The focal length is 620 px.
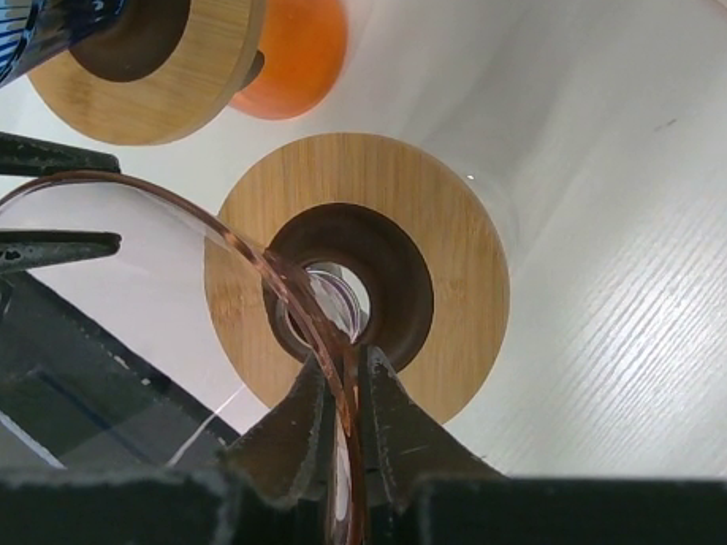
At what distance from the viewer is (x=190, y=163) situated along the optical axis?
16.21 inches

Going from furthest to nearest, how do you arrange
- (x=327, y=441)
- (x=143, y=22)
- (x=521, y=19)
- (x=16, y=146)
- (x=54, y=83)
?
1. (x=521, y=19)
2. (x=54, y=83)
3. (x=143, y=22)
4. (x=16, y=146)
5. (x=327, y=441)

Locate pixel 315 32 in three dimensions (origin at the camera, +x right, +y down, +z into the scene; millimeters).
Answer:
(-25, -127, 330)

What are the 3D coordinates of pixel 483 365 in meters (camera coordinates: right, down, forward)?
(0.043, 0.033, 0.221)

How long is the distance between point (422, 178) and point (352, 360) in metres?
0.10

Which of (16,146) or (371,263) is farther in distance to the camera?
(371,263)

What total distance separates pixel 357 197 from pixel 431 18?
16.7cm

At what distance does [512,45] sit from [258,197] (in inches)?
6.91

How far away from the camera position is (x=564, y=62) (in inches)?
12.72

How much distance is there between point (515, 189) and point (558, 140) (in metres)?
0.03

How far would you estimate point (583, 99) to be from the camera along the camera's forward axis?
0.32 metres

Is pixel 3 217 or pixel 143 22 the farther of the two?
pixel 143 22

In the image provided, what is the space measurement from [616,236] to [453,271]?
154mm

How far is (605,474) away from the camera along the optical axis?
35.6 centimetres

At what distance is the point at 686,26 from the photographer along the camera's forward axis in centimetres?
30.1

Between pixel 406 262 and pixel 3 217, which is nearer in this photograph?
pixel 3 217

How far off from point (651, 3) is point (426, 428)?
0.968 ft

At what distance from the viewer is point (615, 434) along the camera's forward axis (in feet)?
1.15

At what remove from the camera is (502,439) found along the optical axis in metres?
0.37

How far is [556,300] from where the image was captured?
0.35m

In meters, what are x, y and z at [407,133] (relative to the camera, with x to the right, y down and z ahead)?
(0.025, -0.080, 0.359)

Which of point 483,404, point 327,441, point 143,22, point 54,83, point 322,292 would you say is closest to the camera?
point 327,441

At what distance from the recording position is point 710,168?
31.0 cm
